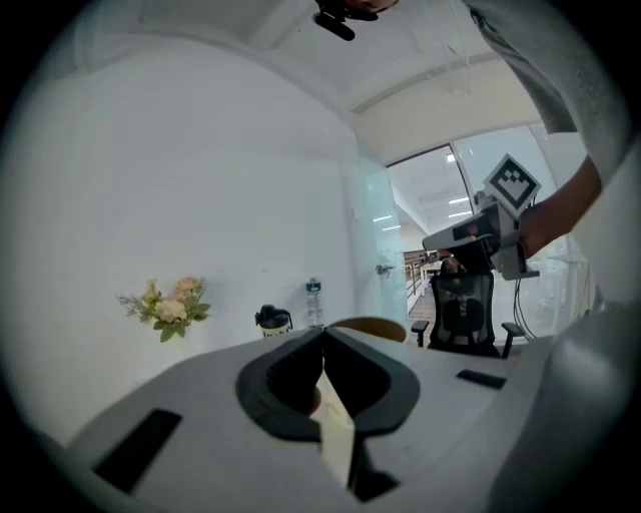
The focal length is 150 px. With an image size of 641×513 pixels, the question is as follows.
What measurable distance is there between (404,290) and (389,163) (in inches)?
63.63

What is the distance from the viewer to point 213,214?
0.460 meters

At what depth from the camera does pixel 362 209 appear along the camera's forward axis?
1213 mm

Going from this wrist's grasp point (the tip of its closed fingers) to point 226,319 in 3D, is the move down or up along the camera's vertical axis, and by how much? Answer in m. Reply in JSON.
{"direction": "down", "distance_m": 0.172}

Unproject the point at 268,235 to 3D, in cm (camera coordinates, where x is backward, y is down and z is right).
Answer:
(-61.2, -8.0, -22.1)

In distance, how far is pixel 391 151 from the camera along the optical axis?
154.8 cm

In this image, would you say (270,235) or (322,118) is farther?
(322,118)

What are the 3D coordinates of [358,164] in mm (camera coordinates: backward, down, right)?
(-1279, -853, 347)

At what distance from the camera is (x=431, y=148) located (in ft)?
4.283

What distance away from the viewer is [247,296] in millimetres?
521

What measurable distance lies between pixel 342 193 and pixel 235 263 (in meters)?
0.842

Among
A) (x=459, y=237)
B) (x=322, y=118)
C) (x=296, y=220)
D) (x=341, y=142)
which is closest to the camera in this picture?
(x=459, y=237)

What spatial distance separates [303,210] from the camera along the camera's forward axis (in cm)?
76.5

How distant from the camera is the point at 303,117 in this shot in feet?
2.780

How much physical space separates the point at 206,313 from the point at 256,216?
1.331ft

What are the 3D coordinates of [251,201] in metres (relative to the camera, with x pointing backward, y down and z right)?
(-0.570, -0.219, -0.286)

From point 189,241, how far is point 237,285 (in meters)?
0.222

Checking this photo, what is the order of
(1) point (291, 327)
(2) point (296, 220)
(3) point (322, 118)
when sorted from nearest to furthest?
(1) point (291, 327) → (2) point (296, 220) → (3) point (322, 118)

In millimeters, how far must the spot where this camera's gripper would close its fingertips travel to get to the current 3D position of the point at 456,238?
206

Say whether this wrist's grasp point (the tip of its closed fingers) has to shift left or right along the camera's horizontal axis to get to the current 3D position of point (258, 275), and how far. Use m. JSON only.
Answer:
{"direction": "left", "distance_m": 0.252}

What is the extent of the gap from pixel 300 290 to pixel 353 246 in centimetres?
52.5

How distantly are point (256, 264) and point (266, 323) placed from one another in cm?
25.6

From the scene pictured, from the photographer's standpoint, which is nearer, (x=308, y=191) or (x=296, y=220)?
(x=296, y=220)

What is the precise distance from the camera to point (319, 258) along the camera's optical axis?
31.75 inches

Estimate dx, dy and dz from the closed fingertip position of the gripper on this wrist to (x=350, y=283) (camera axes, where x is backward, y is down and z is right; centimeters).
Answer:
(-86.4, 13.3, 18.2)

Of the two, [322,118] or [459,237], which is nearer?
[459,237]

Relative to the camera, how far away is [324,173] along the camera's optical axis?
0.918 m
